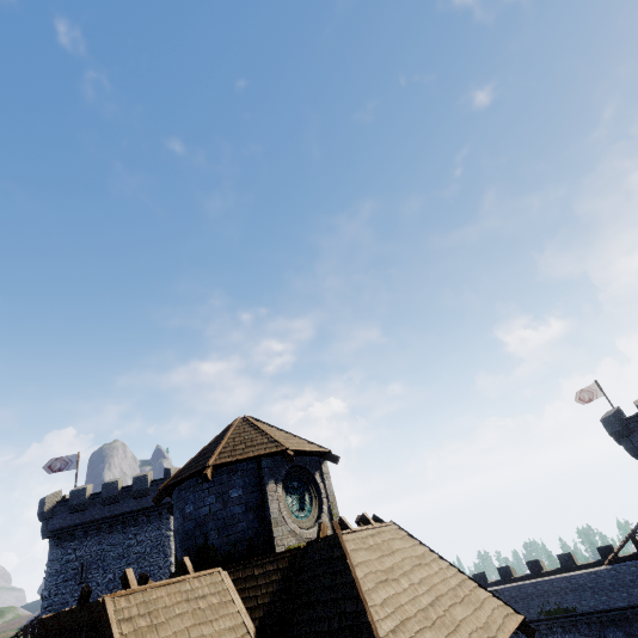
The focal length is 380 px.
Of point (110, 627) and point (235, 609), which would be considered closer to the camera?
point (110, 627)

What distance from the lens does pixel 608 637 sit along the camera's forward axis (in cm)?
2990

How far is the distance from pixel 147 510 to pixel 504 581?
116ft

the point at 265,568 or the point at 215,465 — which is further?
the point at 215,465

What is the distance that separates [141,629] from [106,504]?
3088cm

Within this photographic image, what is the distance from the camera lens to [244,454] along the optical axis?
1230cm

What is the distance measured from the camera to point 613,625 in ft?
99.7

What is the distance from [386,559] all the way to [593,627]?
34.8 m

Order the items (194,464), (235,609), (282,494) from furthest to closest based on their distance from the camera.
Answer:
(194,464)
(282,494)
(235,609)

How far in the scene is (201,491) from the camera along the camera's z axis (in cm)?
1204

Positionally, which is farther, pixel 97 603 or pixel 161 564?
pixel 161 564

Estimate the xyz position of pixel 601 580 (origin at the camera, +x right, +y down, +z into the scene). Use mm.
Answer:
(23025, 21556, 31184)

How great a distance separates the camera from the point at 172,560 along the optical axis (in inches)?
1265

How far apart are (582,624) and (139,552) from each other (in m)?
37.2

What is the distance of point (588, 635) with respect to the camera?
1224 inches

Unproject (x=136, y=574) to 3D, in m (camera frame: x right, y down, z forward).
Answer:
(-14.90, 21.06, 31.36)

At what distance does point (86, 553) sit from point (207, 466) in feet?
97.1

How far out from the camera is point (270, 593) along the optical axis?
980cm

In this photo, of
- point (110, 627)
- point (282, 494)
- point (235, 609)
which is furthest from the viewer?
point (282, 494)

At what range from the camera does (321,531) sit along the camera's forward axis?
1077cm

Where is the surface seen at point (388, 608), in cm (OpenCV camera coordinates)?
(153, 647, 847)

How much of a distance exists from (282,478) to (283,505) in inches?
32.7

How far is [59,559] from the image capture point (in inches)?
1236
